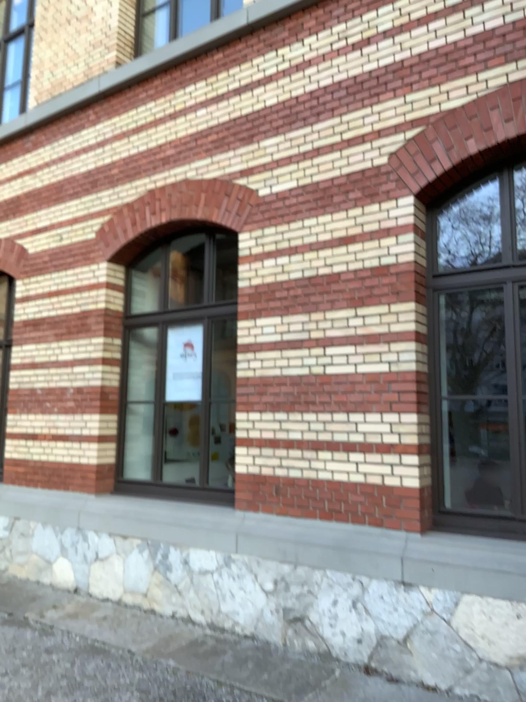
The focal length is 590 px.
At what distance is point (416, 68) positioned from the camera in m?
4.29

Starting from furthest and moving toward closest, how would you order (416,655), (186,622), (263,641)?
(186,622)
(263,641)
(416,655)

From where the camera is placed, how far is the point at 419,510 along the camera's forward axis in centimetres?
397

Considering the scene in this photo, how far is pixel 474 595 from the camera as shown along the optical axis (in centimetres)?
359

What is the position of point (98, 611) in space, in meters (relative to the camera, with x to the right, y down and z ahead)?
(-1.32, 2.16, 4.73)

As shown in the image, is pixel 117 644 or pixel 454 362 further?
pixel 454 362

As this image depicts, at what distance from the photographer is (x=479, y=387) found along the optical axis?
4211 millimetres

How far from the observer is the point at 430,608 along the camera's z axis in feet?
12.2

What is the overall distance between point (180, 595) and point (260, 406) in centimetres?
174

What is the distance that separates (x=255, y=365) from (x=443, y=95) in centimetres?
244

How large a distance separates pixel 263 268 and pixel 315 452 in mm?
1570

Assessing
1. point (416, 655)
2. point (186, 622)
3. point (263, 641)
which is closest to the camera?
point (416, 655)

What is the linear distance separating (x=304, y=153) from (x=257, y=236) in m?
0.76

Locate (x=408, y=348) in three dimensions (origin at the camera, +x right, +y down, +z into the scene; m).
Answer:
(1.02, 0.03, 4.08)

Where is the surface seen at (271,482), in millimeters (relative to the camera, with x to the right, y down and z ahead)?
(73, 1094, 4602)

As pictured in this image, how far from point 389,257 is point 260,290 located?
1146 millimetres

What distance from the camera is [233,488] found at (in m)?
4.83

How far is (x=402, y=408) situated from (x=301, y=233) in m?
1.62

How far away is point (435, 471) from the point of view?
13.4ft

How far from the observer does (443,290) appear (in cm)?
470

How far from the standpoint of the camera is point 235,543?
458 centimetres

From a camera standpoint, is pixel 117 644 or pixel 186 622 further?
pixel 186 622

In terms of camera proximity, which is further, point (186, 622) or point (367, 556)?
point (186, 622)
